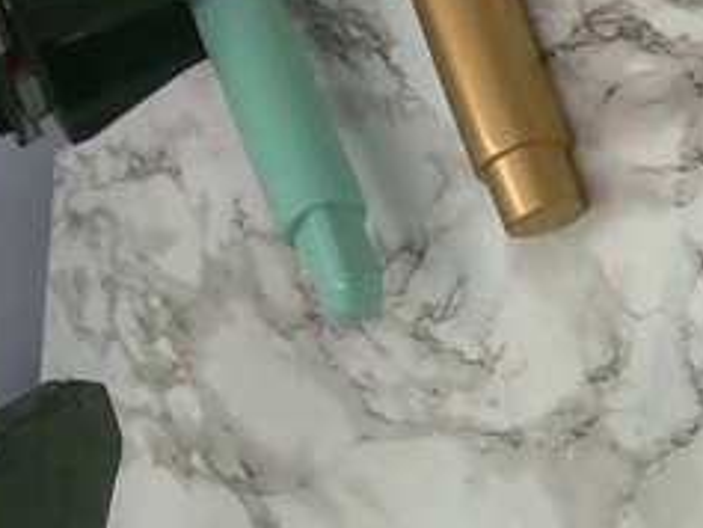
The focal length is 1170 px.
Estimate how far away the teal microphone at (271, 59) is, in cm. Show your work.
True size ≈ 3.2 cm
Edges: (220, 82), (301, 47)
Apparent size = √((301 − 220)² + (82 − 47)²) = 88 px
Distance from the camera = focal length × true size / apparent size = 1170 × 3.2 / 88 = 42.5 cm
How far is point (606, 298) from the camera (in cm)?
35.2
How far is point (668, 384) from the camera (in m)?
0.33
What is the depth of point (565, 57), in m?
0.37
